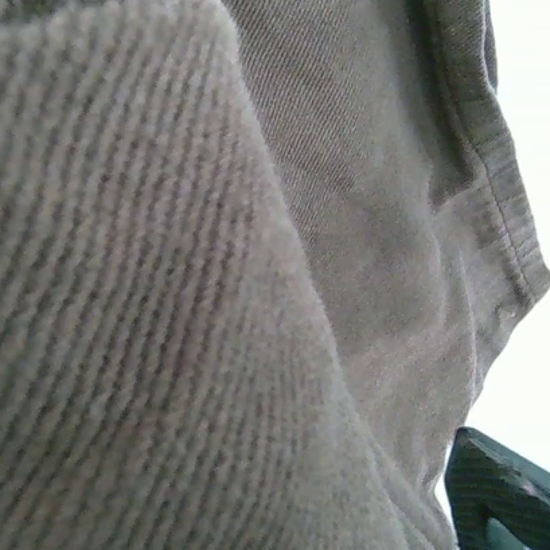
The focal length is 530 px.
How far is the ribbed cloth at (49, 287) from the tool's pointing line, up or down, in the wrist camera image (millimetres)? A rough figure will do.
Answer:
43mm up
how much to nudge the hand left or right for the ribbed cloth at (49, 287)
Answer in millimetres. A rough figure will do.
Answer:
20mm left
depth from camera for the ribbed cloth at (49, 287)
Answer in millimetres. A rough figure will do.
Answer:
about 62mm
